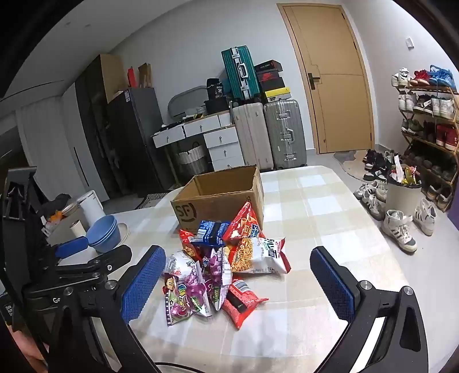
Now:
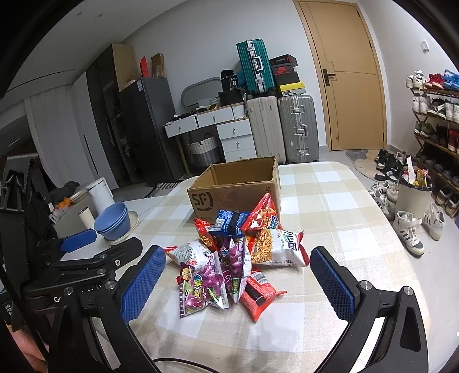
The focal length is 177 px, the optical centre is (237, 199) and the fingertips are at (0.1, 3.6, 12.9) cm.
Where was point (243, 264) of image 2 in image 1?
[222, 273]
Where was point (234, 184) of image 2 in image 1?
[215, 195]
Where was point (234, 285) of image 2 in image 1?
[215, 293]
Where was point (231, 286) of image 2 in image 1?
[213, 295]
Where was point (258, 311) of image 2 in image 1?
[240, 318]
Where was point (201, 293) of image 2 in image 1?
[185, 302]
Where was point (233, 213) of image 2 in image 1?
[214, 224]
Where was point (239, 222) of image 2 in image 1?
[219, 232]
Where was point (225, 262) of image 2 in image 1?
[207, 271]
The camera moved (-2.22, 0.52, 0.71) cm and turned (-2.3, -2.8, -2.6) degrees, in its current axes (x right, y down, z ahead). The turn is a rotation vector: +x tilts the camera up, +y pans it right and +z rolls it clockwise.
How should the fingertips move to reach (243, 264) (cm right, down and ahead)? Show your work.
Same point in image 1: (222, 273)
Lens distortion: too large to triangulate
Depth by eye: about 23.1 cm
Right of the camera: about 0.8 cm
Down from the camera: about 8.9 cm
Offset = (right, down, depth) - fingertips = (0.8, 8.9, 23.1) - (0.1, 3.6, 12.9) = (0.7, 5.3, 10.2) cm
Between the fingers? no
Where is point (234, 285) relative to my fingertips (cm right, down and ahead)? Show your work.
Same point in image 1: (215, 293)
Lens distortion: too large to triangulate
Depth by eye: about 22.8 cm
Right of the camera: about -0.5 cm
Down from the camera: about 12.1 cm
Offset = (right, down, depth) - fingertips = (-0.5, 12.1, 22.8) - (0.1, 3.6, 12.9) = (-0.6, 8.5, 9.9) cm
Between the fingers? no
